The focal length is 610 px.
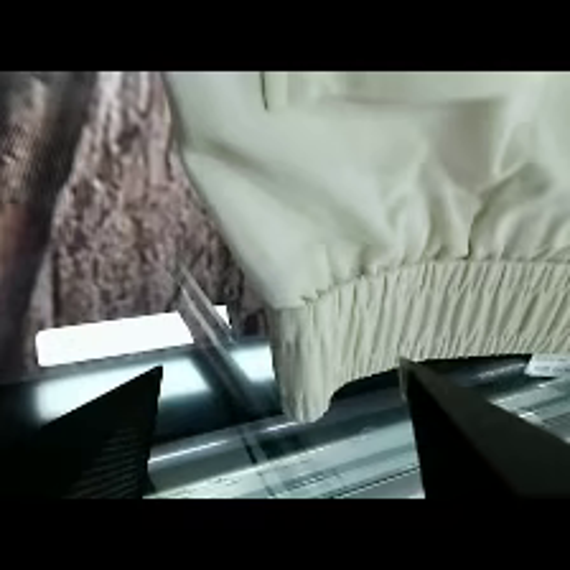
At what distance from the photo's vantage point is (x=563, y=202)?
27.8 cm

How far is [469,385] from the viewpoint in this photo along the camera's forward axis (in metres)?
0.330

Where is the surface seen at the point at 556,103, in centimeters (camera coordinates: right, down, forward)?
(12.1, -8.0, 25.5)

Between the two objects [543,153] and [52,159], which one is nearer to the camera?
[52,159]

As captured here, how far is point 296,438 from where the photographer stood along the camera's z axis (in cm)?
29.0

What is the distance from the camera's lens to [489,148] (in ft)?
0.820

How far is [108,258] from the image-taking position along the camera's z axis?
20.5 centimetres

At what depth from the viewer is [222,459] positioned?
274 mm

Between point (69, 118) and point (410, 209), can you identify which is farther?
point (410, 209)

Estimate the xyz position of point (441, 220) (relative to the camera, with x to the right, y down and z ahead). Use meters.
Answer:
(0.075, -0.032, 0.261)

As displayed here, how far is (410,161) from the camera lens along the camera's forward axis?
24.4 centimetres

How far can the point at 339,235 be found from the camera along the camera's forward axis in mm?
244

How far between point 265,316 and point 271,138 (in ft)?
0.241

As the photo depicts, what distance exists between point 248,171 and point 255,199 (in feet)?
0.038

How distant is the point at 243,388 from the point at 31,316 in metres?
0.094

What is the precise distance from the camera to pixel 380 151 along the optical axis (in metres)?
0.236

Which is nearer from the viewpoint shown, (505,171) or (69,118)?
(69,118)

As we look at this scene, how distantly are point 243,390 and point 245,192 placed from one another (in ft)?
0.292

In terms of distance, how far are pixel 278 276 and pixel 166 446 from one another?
0.285 feet

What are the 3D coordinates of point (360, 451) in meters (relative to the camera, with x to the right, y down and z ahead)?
(0.049, 0.081, 0.316)

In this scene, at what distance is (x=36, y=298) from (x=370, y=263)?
0.132m
